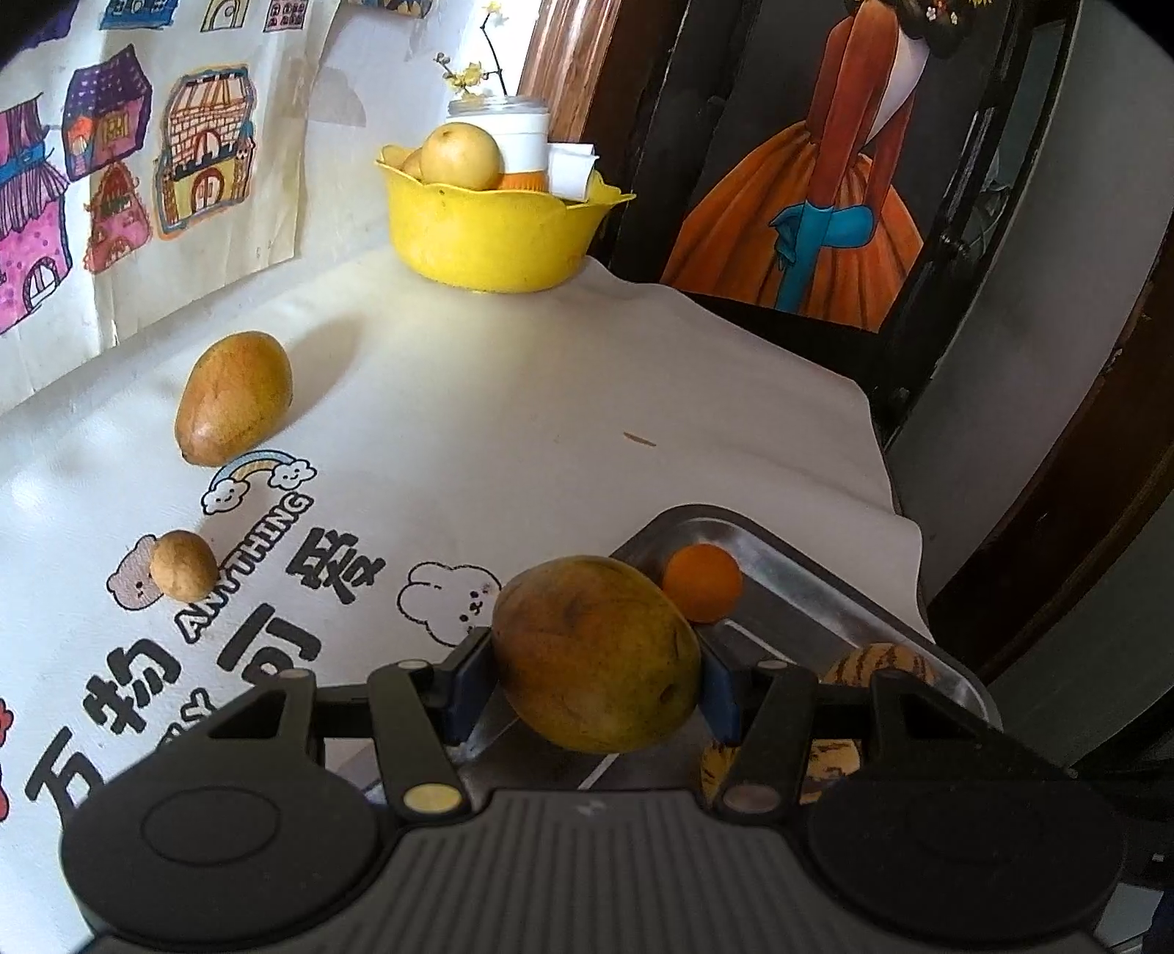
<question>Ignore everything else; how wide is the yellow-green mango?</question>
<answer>Side to side, the width of the yellow-green mango is about 4.8 cm.</answer>
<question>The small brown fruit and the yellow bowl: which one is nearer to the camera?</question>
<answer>Depth-wise, of the small brown fruit and the yellow bowl, the nearer is the small brown fruit.</answer>
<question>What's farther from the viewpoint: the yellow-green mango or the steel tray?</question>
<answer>Given the yellow-green mango and the steel tray, the farther one from the lens is the steel tray.</answer>
